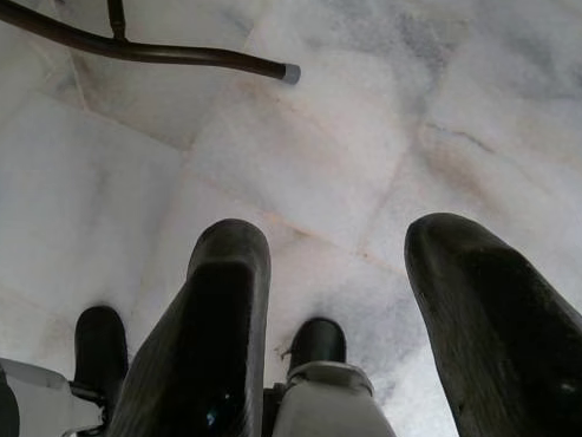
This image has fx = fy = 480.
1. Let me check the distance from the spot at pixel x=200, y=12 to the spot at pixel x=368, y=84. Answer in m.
About 0.256 m.
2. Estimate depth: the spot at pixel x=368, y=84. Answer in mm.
About 657 mm.
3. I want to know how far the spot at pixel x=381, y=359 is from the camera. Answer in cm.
About 61.6 cm.
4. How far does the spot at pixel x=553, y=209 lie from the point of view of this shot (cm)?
About 63.7 cm.
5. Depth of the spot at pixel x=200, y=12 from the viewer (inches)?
About 26.3 in.
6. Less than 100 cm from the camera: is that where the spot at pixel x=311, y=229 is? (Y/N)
Y.
